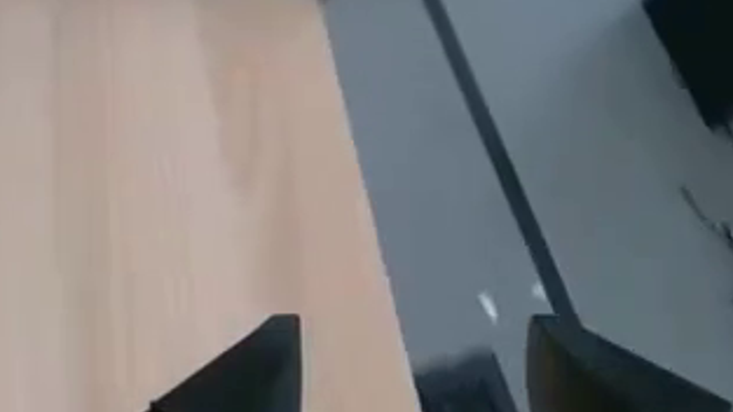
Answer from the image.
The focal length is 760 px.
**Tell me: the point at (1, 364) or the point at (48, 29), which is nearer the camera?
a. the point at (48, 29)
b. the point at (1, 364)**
b. the point at (1, 364)

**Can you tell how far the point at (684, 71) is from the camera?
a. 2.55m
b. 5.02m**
a. 2.55m

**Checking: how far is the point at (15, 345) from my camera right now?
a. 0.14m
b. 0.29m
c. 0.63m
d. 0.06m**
b. 0.29m

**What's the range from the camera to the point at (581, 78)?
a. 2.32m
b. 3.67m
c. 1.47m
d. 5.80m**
a. 2.32m

